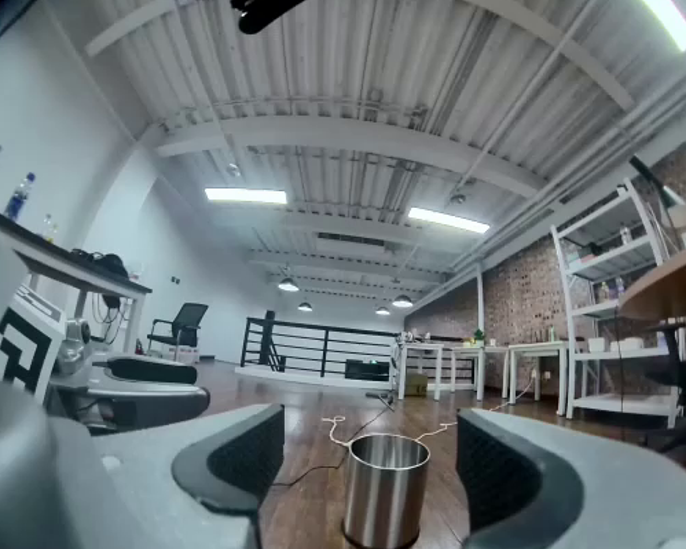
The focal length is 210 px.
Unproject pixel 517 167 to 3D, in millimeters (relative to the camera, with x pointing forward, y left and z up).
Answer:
(2020, -2176, 1482)

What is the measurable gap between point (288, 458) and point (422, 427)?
1.08 meters

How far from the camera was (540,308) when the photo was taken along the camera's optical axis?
83.73 inches

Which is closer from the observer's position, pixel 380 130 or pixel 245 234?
pixel 380 130

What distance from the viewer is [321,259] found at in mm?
5296

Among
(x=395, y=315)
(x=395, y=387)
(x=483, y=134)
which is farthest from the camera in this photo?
(x=395, y=315)

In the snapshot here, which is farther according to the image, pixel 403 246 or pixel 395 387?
pixel 403 246

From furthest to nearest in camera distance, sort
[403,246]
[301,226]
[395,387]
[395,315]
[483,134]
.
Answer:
[395,315]
[403,246]
[301,226]
[395,387]
[483,134]

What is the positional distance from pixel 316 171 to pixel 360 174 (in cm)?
62.3

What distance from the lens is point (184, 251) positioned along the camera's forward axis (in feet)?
10.71

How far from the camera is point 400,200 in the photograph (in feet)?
10.52

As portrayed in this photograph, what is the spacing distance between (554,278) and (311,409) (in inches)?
133.98

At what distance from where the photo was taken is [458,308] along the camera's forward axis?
440.6cm

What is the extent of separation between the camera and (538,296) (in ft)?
7.28

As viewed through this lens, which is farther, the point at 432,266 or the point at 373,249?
the point at 432,266

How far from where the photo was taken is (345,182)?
303.9cm

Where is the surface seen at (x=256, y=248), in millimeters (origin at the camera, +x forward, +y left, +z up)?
(5249, 2222, 695)

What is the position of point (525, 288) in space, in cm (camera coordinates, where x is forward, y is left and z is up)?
(250.3, -282.7, -13.0)

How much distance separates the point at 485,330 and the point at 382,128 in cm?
373.1

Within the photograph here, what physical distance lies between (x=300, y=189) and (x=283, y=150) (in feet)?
2.41

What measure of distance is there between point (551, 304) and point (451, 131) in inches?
101.09

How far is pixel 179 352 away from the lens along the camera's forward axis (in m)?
2.02

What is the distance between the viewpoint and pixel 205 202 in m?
3.59
